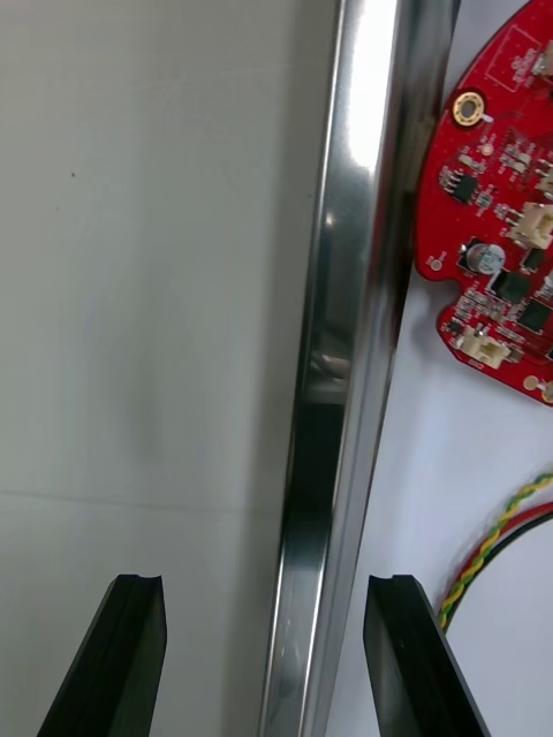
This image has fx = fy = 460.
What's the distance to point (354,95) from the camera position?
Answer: 76 millimeters
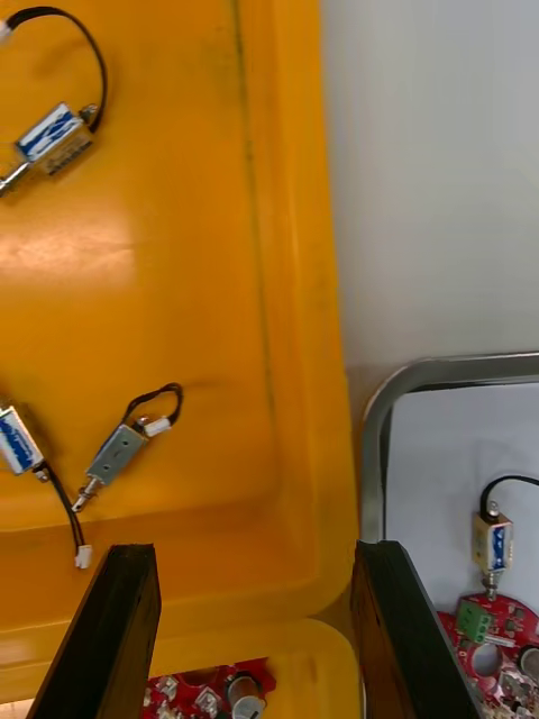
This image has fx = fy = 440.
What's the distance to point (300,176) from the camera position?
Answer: 154 millimeters
